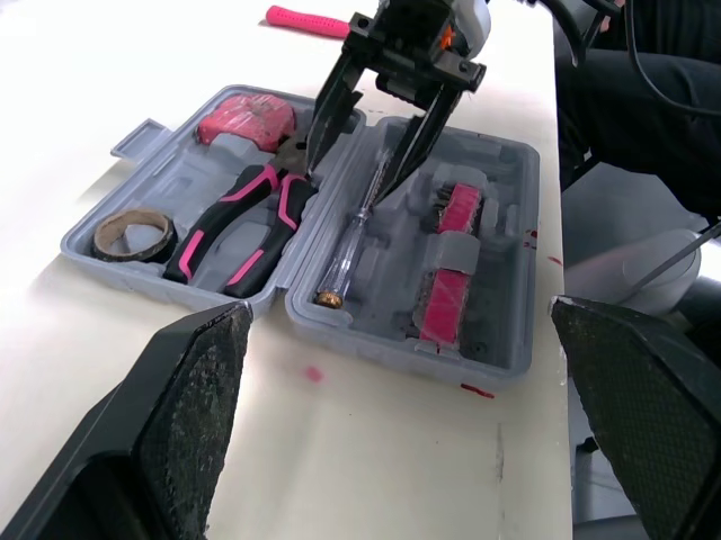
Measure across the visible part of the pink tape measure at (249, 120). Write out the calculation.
Physical size ≈ 6.3 cm
Edge pixels: (206, 115), (295, 126)
Size in the image = √((295 - 206)² + (126 - 115)²) = 90 px
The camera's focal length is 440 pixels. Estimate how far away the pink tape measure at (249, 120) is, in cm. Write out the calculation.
Distance = focal length · physical size / size in the image = 440 · 6.3 / 90 = 30.8 cm
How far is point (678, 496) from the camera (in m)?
0.06
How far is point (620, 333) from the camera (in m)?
0.08
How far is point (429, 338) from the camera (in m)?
0.21
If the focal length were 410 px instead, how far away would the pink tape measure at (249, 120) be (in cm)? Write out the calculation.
Distance = focal length · physical size / size in the image = 410 · 6.3 / 90 = 28.7 cm
